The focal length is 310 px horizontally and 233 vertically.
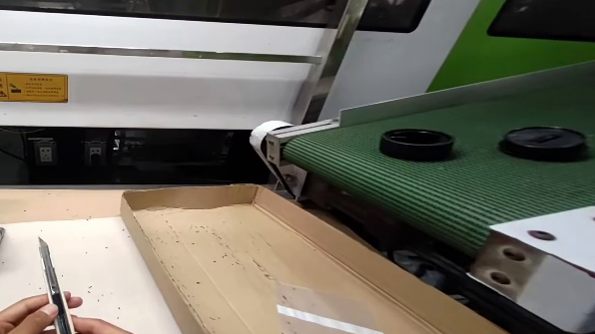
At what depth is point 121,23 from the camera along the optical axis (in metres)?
0.598

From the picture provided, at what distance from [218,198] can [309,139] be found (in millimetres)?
241

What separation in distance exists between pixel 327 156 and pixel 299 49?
0.328m

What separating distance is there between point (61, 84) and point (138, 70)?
16.4 cm

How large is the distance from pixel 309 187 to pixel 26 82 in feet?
2.150

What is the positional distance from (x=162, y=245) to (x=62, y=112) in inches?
16.21

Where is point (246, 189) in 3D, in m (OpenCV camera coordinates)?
(-0.097, 0.067, 0.749)

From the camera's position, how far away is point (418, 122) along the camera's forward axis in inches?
26.97

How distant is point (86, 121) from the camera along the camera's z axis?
1.912 feet

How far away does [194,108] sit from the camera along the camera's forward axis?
2.295ft

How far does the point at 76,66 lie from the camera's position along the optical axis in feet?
1.610

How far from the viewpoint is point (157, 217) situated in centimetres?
59.5

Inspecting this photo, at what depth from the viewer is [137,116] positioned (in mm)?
639

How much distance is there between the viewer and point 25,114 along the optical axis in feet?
1.609

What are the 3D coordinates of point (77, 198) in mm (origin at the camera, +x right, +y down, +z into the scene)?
(-423, 103, 572)

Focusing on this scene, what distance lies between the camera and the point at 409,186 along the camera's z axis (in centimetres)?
50.2

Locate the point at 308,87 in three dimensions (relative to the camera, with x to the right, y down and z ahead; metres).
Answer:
(0.027, -0.232, 0.797)
